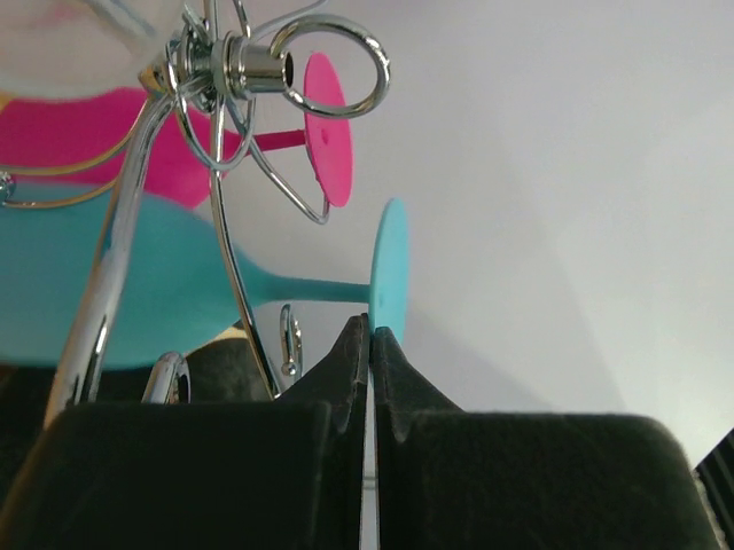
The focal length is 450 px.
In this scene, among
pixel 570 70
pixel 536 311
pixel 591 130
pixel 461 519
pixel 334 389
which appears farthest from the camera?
pixel 536 311

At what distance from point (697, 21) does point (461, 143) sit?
203mm

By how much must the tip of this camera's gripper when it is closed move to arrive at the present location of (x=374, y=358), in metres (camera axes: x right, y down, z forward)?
(0.001, 0.001, -0.037)

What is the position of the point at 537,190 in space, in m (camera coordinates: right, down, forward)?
(0.169, -0.092, 0.463)

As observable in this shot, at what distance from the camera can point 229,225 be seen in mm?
521

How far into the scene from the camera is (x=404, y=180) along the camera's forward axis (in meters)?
0.47

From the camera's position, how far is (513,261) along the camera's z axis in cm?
53.0

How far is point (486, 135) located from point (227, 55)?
0.35m

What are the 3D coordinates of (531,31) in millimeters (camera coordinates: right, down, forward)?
(129, -203, 364)

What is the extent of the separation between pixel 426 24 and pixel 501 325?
0.38m

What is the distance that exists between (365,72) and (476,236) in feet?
0.71

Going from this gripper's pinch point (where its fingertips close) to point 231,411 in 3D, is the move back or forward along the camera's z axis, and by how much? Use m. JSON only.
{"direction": "back", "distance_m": 0.115}

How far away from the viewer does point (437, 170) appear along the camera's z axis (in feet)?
1.50

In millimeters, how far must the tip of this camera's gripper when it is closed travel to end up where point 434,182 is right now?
345

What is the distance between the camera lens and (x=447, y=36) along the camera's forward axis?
37.2 centimetres

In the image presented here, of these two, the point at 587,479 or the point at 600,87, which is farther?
the point at 600,87

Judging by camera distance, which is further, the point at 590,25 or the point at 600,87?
the point at 600,87

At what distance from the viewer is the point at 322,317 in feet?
2.04

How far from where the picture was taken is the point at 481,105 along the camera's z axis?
16.11 inches

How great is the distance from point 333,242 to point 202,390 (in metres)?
0.22

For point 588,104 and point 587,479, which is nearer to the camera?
point 587,479

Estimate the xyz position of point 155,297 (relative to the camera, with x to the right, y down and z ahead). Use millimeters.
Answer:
(-66, 6, 134)

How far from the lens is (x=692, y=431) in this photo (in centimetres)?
74.5

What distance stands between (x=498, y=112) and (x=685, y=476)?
0.43 m

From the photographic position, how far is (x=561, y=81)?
389 mm

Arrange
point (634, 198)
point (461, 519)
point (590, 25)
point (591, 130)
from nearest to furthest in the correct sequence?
point (461, 519) → point (590, 25) → point (591, 130) → point (634, 198)

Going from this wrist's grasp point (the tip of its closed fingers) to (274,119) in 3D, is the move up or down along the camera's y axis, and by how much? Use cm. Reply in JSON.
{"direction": "up", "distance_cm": 17.3}
